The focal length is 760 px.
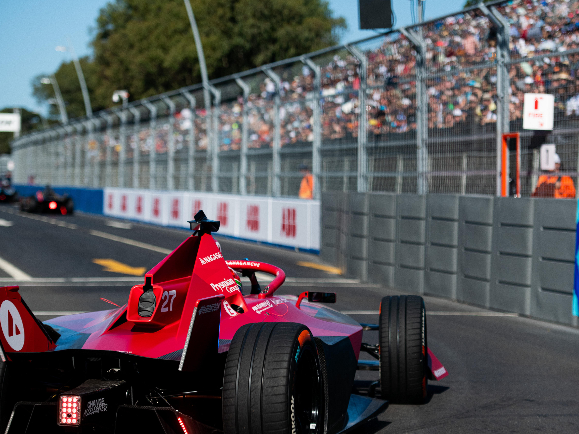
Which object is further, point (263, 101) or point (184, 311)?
point (263, 101)

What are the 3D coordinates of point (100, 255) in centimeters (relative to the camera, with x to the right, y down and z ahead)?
(-373, 76, 1506)

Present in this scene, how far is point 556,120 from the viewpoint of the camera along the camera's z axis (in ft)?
31.2

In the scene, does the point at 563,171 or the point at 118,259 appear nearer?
the point at 563,171

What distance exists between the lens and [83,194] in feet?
116

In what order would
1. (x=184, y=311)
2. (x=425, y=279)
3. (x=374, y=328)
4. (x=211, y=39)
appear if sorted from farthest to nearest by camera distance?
(x=211, y=39)
(x=425, y=279)
(x=374, y=328)
(x=184, y=311)

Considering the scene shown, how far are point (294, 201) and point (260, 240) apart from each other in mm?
2102

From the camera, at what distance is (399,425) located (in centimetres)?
476

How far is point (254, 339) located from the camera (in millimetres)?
3476

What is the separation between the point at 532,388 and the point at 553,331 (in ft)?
8.79

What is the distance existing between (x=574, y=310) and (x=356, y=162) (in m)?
6.81

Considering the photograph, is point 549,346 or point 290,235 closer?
point 549,346

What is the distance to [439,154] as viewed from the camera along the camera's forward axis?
37.8 ft

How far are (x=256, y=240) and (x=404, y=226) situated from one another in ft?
26.4

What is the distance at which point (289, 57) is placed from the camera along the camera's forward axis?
42.5 meters

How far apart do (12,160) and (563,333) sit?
7886 centimetres

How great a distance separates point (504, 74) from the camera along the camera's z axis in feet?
33.8

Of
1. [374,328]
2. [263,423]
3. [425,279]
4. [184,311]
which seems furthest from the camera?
[425,279]

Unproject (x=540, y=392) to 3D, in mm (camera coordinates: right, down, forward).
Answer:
(1895, 1323, 5654)

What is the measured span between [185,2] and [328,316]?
99.7 ft

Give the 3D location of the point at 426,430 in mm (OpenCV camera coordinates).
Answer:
(847, 1319, 4642)

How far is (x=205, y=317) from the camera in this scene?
3.36 metres

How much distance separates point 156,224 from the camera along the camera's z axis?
1013 inches
